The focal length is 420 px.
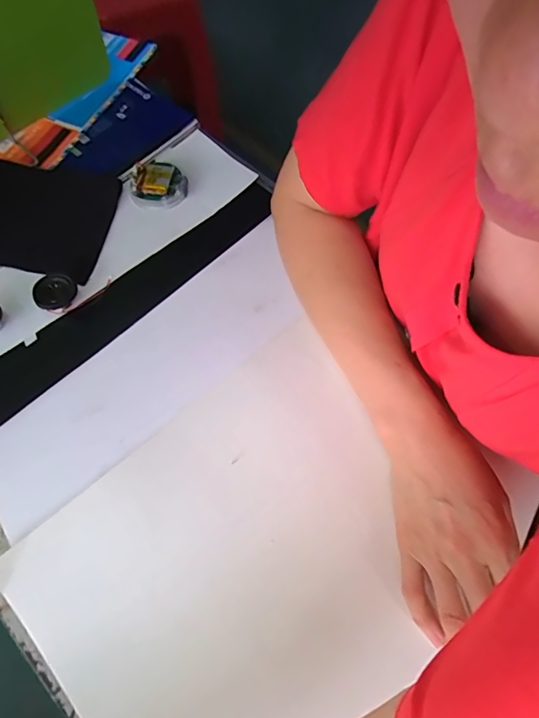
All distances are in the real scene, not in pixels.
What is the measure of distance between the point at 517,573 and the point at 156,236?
39.2cm

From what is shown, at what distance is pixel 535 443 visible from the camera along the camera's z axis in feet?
0.73

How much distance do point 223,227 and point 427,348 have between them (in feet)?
0.87

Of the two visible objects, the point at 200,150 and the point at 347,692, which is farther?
the point at 200,150

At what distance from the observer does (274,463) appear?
355 mm

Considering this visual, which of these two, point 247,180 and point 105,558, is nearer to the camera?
point 105,558

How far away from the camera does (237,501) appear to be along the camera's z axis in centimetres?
34.2

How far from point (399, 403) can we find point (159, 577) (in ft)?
0.73

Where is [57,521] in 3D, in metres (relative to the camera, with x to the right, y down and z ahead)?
(-0.157, 0.121, 0.309)

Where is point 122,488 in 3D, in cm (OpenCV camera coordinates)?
(-11.5, 10.1, 32.6)

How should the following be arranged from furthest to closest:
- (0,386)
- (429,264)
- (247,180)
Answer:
(247,180) > (0,386) > (429,264)

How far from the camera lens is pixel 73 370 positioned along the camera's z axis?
0.36 m

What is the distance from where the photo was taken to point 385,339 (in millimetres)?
333

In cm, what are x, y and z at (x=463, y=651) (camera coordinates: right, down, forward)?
(8.3, 12.6, 18.0)

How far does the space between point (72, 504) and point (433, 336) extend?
29.2cm

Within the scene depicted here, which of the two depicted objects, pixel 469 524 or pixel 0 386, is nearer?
pixel 469 524

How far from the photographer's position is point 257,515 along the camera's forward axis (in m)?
0.34

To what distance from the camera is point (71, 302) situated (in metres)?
0.38

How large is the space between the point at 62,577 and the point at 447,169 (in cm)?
36.7

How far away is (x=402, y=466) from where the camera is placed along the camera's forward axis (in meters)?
0.31

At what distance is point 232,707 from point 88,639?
0.354ft

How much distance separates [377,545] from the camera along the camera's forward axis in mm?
318

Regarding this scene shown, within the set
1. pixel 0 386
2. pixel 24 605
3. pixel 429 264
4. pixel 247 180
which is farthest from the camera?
pixel 247 180
